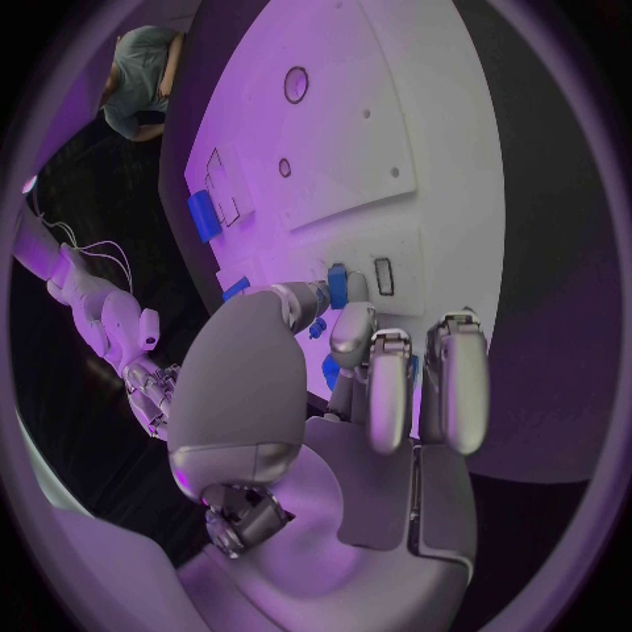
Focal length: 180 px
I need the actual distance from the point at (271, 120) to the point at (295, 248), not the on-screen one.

0.092 meters

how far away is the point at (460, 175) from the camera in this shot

0.068 meters

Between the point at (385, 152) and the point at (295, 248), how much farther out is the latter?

0.077 meters

